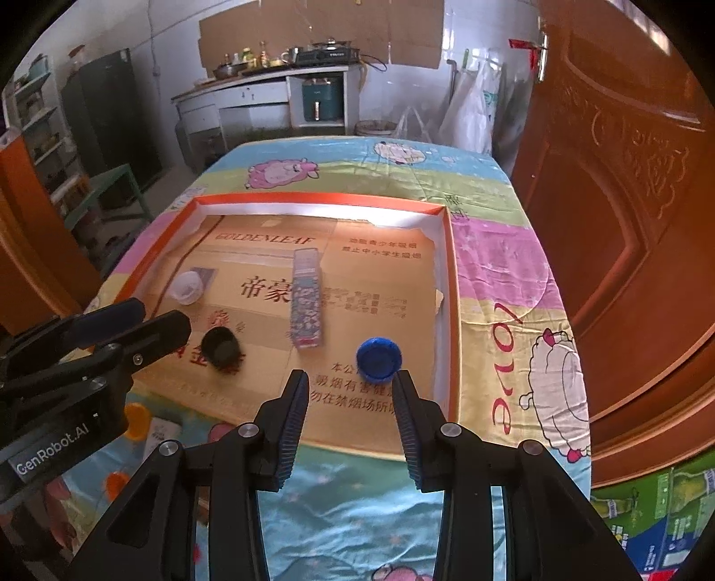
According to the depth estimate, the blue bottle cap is 7 inches from the camera.
